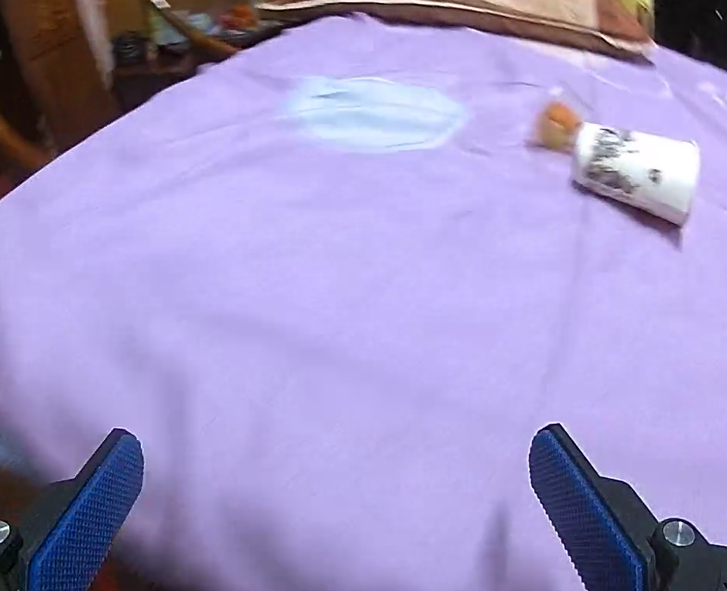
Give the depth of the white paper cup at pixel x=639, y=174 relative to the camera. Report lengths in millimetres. approx. 259 millimetres
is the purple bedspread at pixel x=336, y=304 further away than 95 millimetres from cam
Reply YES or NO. YES
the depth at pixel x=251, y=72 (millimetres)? approx. 420 millimetres
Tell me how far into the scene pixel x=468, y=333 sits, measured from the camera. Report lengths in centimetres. approx. 20.3 centimetres
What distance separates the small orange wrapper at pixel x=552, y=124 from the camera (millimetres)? approx. 315 millimetres
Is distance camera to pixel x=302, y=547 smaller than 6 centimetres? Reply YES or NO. NO
